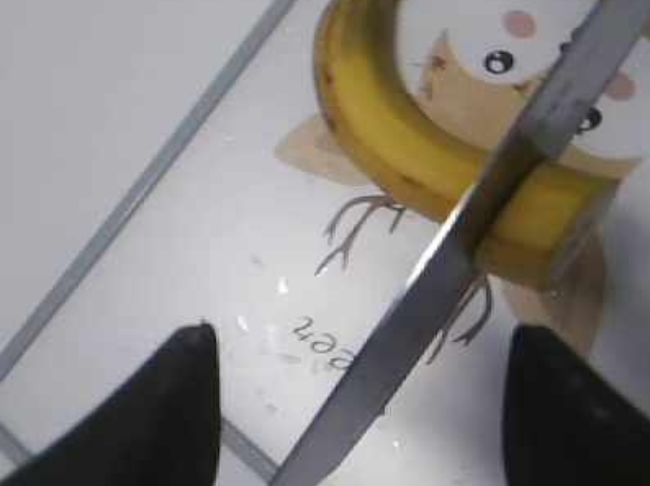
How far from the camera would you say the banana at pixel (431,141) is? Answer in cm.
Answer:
28
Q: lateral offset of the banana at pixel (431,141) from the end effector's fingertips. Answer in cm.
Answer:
right by 3
